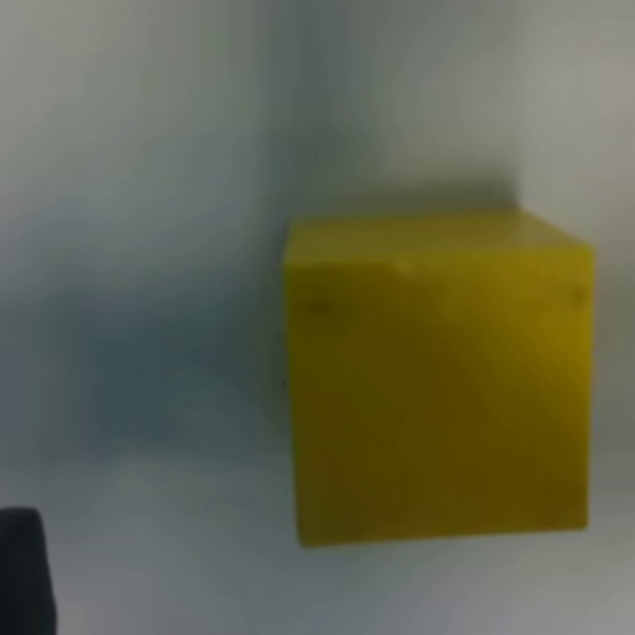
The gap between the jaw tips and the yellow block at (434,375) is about 0.028 m.
